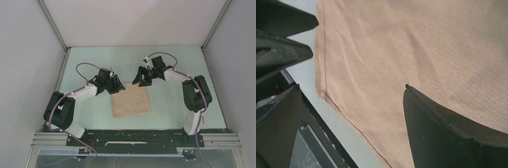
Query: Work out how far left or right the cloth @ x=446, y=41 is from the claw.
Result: 7.5 cm right
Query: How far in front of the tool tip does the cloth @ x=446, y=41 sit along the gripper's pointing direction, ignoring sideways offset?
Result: 4.7 cm
